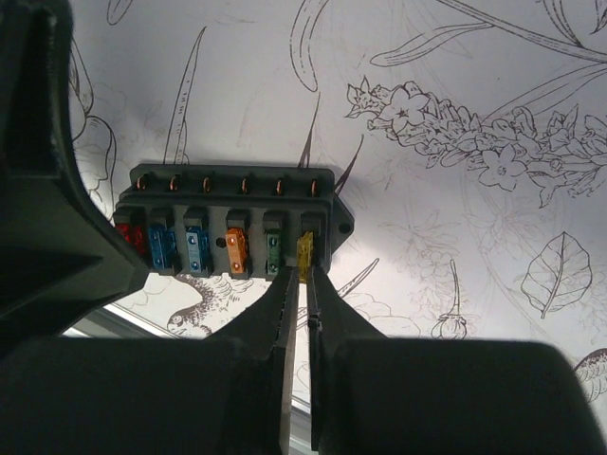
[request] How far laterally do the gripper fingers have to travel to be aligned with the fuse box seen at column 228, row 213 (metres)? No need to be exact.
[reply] 0.03 metres left
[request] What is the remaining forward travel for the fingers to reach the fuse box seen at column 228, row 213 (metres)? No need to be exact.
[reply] Approx. 0.02 metres
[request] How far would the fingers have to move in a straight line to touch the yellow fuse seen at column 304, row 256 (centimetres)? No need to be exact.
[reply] Approx. 1 centimetre
